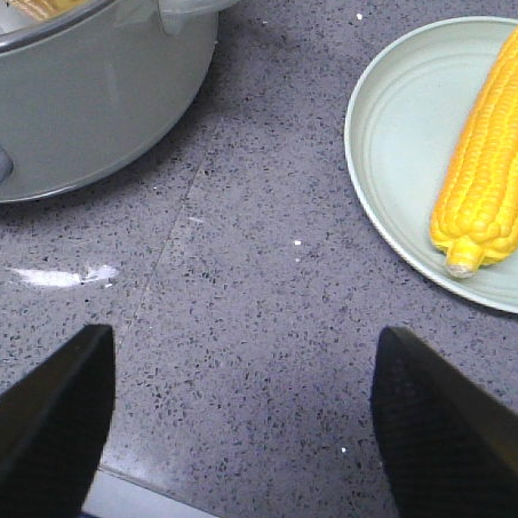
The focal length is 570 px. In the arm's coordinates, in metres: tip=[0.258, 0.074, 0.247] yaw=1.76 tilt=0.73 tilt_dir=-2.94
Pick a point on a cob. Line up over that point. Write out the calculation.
Cob: at (486, 200)
Going straight down, the gripper lands at: (243, 412)
Error right in the image ≈ 0.123 m
Error up in the image ≈ 0.104 m
Image right, in the arm's axes = (cos(yaw), sin(yaw)) = (cos(1.76), sin(1.76)) = (-0.188, 0.982)
Image up, in the arm's axes = (-sin(yaw), cos(yaw)) = (-0.982, -0.188)
Move = error right × image right + error up × image up = 0.123 × (-0.188, 0.982) + 0.104 × (-0.982, -0.188) = (-0.125, 0.101) m
Goal = tip + move = (0.258, 0.074) + (-0.125, 0.101) = (0.133, 0.175) m
Distance to move = √((-0.125)² + 0.101²) = 0.161 m
Lined up before moving (within 0.02 m)? 0.161 ≥ 0.02, so no
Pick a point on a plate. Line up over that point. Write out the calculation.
Plate: at (413, 97)
Going straight down, the gripper lands at: (243, 412)
Error right in the image ≈ 0.105 m
Error up in the image ≈ 0.195 m
Image right, in the arm's axes = (cos(yaw), sin(yaw)) = (cos(1.76), sin(1.76)) = (-0.188, 0.982)
Image up, in the arm's axes = (-sin(yaw), cos(yaw)) = (-0.982, -0.188)
Move = error right × image right + error up × image up = 0.105 × (-0.188, 0.982) + 0.195 × (-0.982, -0.188) = (-0.211, 0.066) m
Goal = tip + move = (0.258, 0.074) + (-0.211, 0.066) = (0.047, 0.140) m
Distance to move = √((-0.211)² + 0.066²) = 0.221 m
Lined up before moving (within 0.02 m)? 0.221 ≥ 0.02, so no
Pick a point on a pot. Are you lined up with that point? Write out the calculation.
Pot: at (14, 101)
Going straight down, the gripper lands at: (243, 412)
Error right in the image ≈ -0.099 m
Error up in the image ≈ 0.118 m
Image right, in the arm's axes = (cos(yaw), sin(yaw)) = (cos(1.76), sin(1.76)) = (-0.188, 0.982)
Image up, in the arm's axes = (-sin(yaw), cos(yaw)) = (-0.982, -0.188)
Move = error right × image right + error up × image up = -0.099 × (-0.188, 0.982) + 0.118 × (-0.982, -0.188) = (-0.097, -0.119) m
Goal = tip + move = (0.258, 0.074) + (-0.097, -0.119) = (0.161, -0.045) m
Distance to move = √((-0.097)² + (-0.119)²) = 0.154 m
Lined up (within 0.02 m)? 0.154 ≥ 0.02, so no
